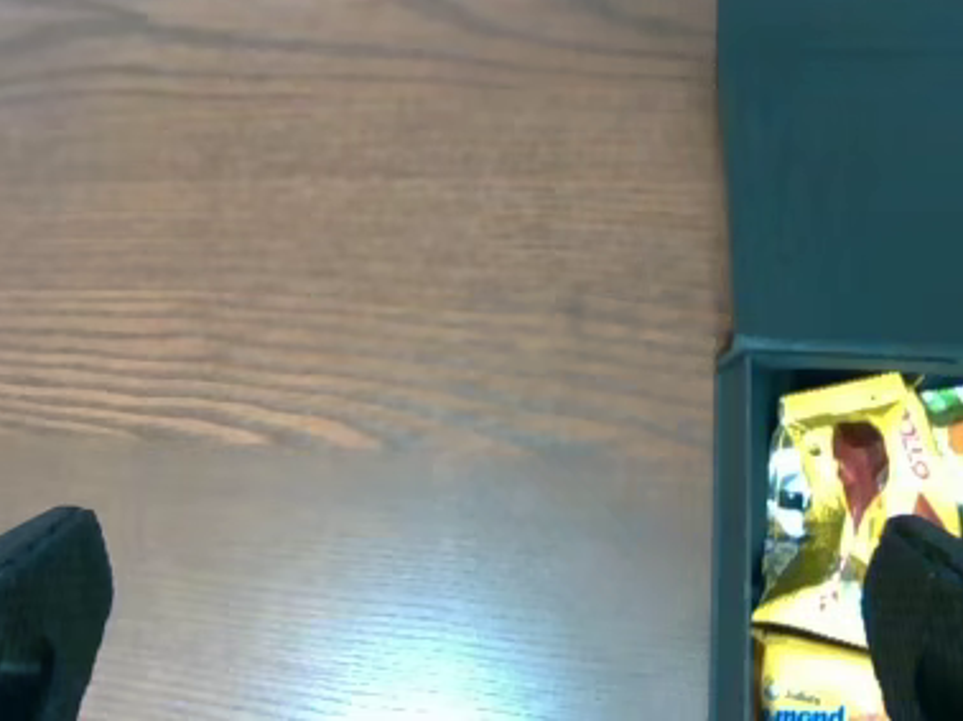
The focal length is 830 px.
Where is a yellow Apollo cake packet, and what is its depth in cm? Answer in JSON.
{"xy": [857, 470], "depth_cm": 33.1}
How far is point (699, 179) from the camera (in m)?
0.41
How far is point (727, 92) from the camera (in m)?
0.40
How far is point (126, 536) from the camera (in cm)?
43.0
